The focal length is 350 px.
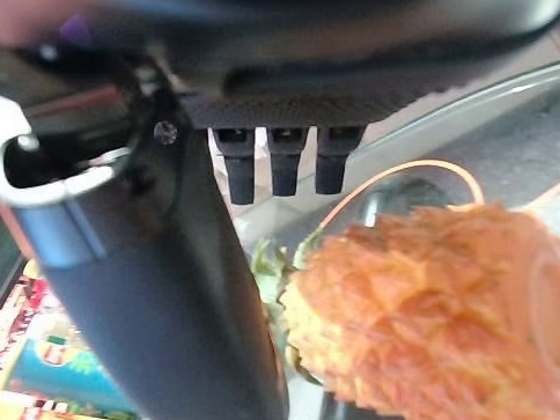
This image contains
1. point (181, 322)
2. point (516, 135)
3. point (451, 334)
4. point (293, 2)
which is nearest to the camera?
point (293, 2)

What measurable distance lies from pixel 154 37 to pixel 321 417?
0.289 meters

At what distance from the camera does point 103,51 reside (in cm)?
4.8

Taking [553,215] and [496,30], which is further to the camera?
[553,215]

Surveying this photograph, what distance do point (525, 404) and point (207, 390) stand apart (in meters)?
0.114

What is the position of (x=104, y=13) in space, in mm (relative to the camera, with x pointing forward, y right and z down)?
(43, -22, -24)

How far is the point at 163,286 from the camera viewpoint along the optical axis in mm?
59

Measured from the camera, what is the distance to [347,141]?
117 mm

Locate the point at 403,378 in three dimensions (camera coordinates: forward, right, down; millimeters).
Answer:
(130, 45, 62)

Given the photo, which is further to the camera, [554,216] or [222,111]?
[554,216]

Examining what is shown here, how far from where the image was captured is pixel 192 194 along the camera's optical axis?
61 millimetres

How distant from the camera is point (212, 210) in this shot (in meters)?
0.067

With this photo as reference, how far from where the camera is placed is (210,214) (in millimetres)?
66

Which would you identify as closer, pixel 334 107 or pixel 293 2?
pixel 293 2

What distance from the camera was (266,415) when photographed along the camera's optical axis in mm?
90

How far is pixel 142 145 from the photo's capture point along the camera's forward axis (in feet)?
0.171

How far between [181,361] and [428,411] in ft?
0.338

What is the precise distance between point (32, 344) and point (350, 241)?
38.7 centimetres

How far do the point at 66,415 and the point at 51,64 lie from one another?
0.424 metres

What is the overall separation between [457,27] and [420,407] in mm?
128

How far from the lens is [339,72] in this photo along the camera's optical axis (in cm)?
5.1

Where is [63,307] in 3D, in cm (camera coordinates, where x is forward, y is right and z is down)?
(5.8, -3.8, 1.7)

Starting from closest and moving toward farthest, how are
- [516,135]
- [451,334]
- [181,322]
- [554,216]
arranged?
1. [181,322]
2. [451,334]
3. [554,216]
4. [516,135]
